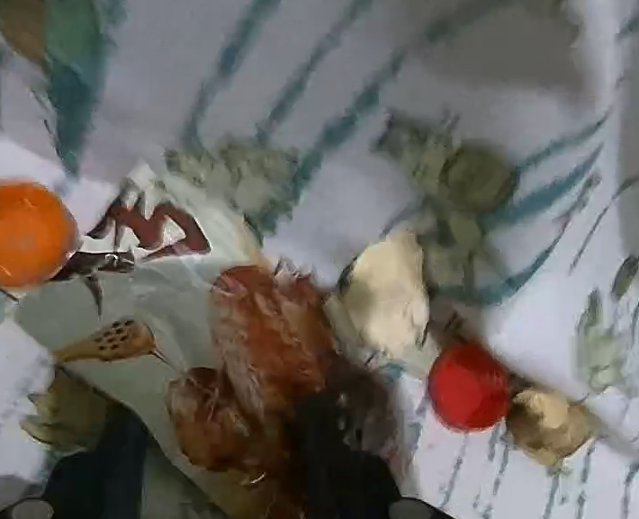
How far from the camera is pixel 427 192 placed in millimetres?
145

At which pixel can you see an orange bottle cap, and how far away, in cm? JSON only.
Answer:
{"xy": [16, 233], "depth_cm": 13.8}

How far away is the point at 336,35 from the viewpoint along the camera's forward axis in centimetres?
11.0

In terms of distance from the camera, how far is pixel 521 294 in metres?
0.148

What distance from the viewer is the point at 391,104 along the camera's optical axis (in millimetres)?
127

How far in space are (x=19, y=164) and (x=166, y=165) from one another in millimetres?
50

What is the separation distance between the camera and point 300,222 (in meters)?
0.171

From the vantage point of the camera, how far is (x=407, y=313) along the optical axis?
0.587 feet

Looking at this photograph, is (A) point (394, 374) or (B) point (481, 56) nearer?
(B) point (481, 56)

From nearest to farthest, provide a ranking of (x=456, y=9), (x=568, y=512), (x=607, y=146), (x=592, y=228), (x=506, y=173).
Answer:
(x=456, y=9) → (x=506, y=173) → (x=607, y=146) → (x=592, y=228) → (x=568, y=512)

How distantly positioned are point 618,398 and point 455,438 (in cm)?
6.2

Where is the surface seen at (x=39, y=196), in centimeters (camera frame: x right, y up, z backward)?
(-7.9, 1.8, -14.2)

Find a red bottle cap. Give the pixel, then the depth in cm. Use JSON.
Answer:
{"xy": [469, 384], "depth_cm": 18.4}

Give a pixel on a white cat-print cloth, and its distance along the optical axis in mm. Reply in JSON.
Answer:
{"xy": [311, 20], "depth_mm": 107}

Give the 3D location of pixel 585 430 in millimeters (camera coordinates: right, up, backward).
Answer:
(96, -58, -173)

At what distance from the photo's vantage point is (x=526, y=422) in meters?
0.179

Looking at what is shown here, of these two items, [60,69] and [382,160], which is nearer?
[60,69]

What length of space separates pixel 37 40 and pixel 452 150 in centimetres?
10.4

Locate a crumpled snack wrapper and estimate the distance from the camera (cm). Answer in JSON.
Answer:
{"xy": [221, 326], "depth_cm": 12.7}

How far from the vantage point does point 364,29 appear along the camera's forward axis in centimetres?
10.7

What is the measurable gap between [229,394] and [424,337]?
0.085 meters
